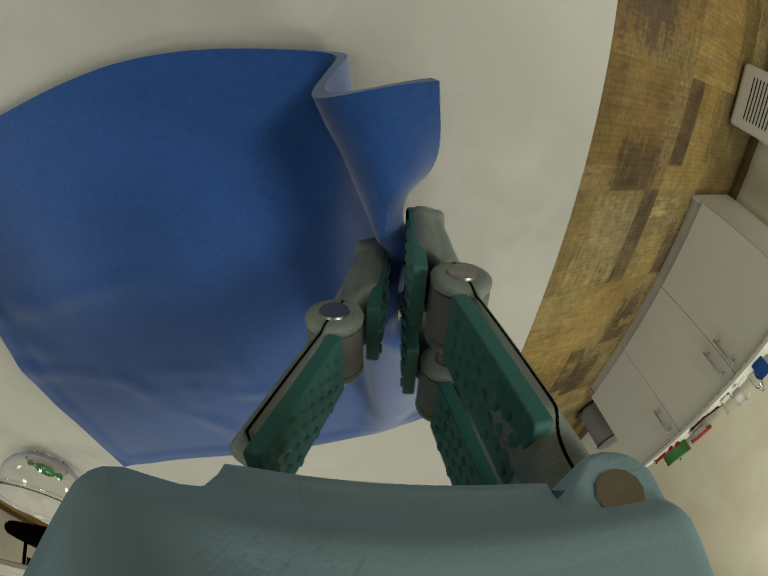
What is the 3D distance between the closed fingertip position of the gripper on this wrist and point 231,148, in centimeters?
9.2

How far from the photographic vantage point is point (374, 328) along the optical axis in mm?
102

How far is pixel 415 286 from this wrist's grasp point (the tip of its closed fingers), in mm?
36

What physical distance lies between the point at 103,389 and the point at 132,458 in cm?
11.7

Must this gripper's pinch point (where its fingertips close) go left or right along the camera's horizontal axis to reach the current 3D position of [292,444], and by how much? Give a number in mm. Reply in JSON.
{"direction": "left", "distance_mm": 22}

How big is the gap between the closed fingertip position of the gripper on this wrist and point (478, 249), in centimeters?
11.3

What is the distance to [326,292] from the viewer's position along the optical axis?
0.700 ft

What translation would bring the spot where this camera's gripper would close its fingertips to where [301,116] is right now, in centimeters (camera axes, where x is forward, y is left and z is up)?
(1.7, 3.9, 7.0)

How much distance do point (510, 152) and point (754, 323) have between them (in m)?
1.824

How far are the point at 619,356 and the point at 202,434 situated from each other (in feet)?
8.154

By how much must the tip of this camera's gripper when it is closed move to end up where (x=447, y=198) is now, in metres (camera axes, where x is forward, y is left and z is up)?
(0.067, -0.030, 0.046)

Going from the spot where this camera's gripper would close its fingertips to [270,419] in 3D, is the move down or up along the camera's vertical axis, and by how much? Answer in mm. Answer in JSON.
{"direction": "down", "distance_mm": 26}

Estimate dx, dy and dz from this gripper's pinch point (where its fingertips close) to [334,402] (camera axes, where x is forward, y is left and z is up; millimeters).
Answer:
(-39, 16, -30)

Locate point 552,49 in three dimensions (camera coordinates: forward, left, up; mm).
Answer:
(152, -84, 119)

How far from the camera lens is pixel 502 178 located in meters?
0.197

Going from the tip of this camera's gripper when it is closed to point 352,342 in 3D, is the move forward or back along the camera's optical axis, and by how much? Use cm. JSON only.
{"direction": "back", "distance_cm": 3.7}

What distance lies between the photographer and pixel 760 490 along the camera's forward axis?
4.036 ft

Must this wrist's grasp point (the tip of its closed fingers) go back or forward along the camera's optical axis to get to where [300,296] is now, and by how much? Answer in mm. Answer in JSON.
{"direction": "forward", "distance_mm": 81}

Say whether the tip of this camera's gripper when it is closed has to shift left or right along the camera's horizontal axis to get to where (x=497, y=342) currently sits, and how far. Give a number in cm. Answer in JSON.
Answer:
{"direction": "right", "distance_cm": 1.6}

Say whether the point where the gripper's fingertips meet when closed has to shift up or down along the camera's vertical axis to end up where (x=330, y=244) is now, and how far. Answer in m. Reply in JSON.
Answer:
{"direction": "up", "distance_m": 0.020}
